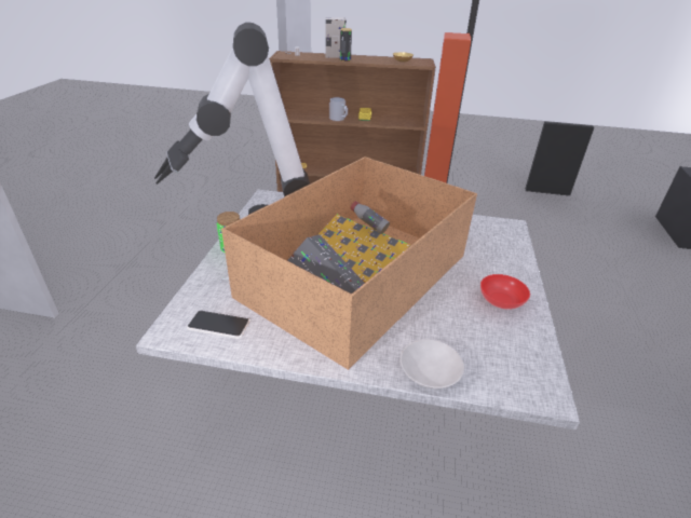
Question: What's the spatial distance between the bottle at (370, 217) and point (259, 195)? (in cm)
Answer: 59 cm

Question: What's the spatial distance between the bowl at (504, 291) and the phone at (218, 324)? (in cm)
Answer: 79 cm

Question: What's the spatial distance between point (604, 303) and point (677, 345)? (in cm)
Answer: 38 cm

Question: What's the spatial distance between point (316, 331) and point (310, 517)? (in cm)
Answer: 86 cm

Question: What's the spatial distance between point (253, 241) and point (243, 384)? (in cm)
Answer: 99 cm

Question: What distance separates the bottle at (370, 217) from the camera? (in cm)
Answer: 130 cm

Question: Who's closer to the camera, point (604, 303) or point (253, 241)?
Answer: Point (253, 241)

Question: How do point (677, 345) and point (316, 331) compare, which is closer to the camera?
Answer: Point (316, 331)

